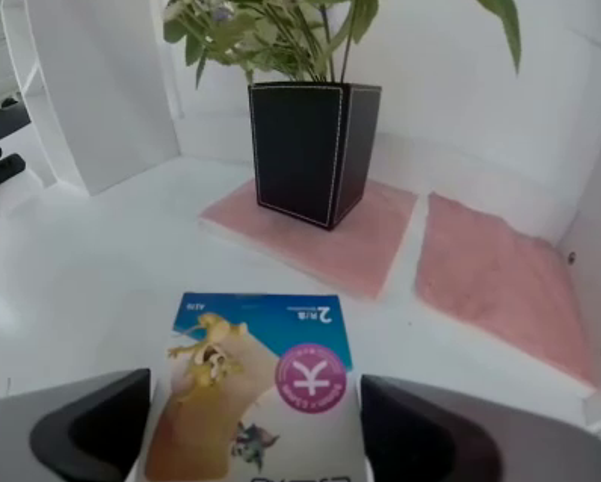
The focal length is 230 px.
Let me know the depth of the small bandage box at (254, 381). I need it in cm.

Approximately 9 centimeters.

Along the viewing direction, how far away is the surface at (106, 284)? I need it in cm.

Approximately 16 centimeters.

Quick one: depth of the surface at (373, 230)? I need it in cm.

Approximately 22 centimeters.

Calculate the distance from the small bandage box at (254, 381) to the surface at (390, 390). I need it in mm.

Approximately 56 millimeters.

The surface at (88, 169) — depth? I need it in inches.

Approximately 11 inches.

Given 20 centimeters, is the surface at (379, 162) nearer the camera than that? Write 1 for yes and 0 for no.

0

